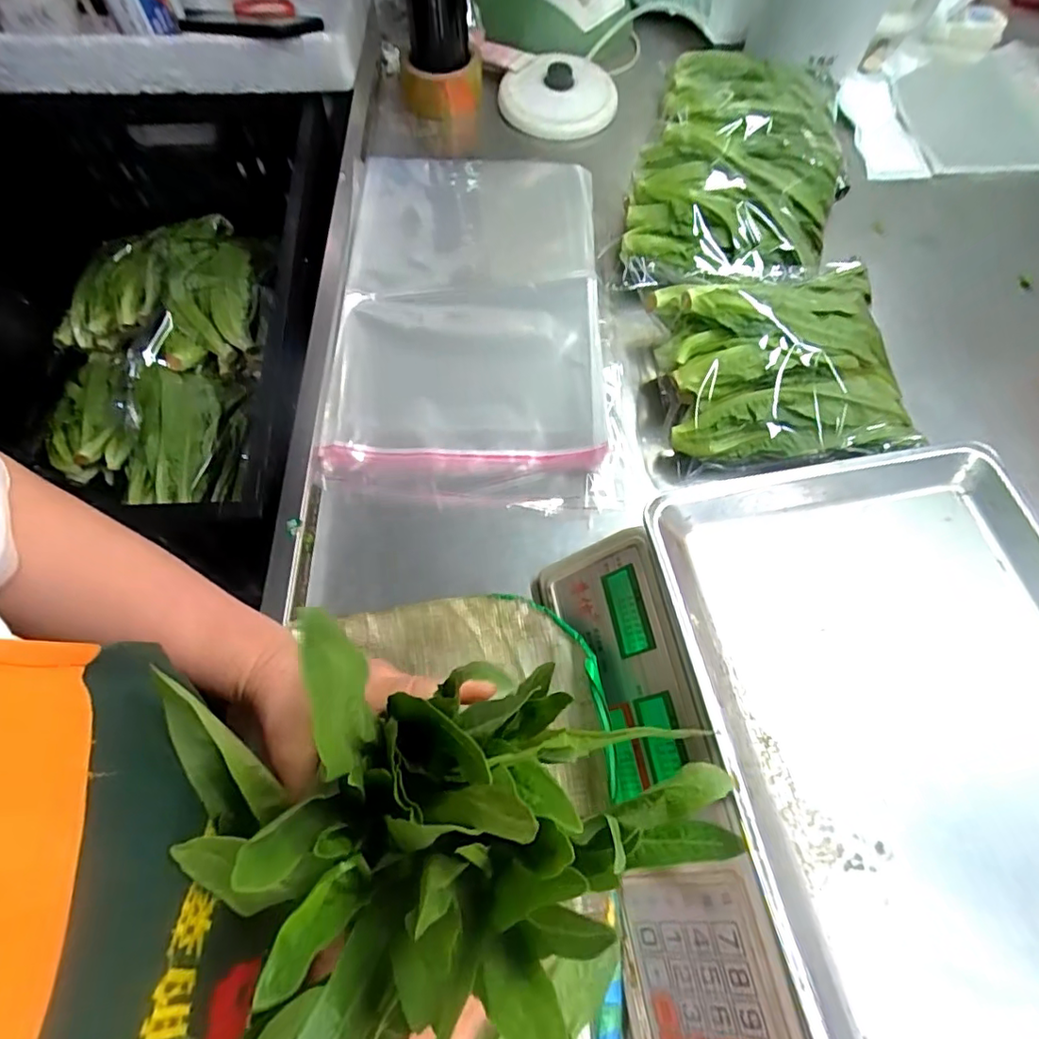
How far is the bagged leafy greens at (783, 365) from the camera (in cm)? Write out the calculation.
Edges: (659, 379), (886, 351)
Real size ≈ 20.0 cm
Size in the image = √((886 - 659)² + (379 - 351)²) = 229 px
Focal length ≈ 570 px
Depth = focal length × real size / size in the image = 570 × 20.0 / 229 = 49.8 cm
